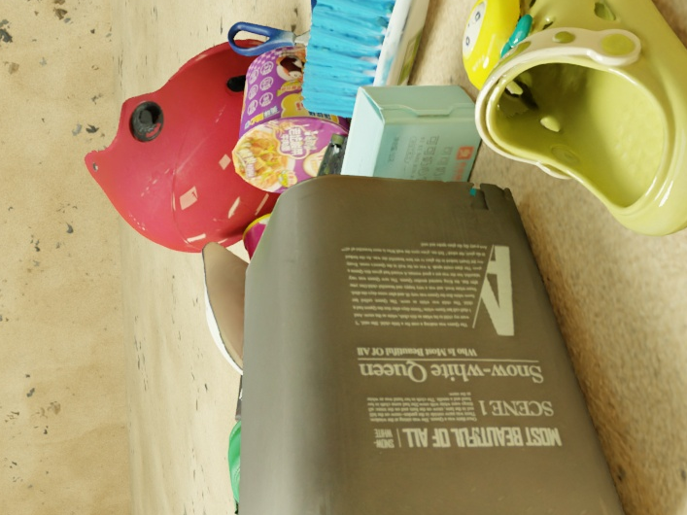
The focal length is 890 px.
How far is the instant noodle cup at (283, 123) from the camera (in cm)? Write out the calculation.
Endpoints: (281, 47), (281, 193)
True span ≈ 13.3 cm
Span in pixels = 193 − 47 = 146 px
Distance = focal length × true span / span in pixels = 890 × 13.3 / 146 = 81.1 cm
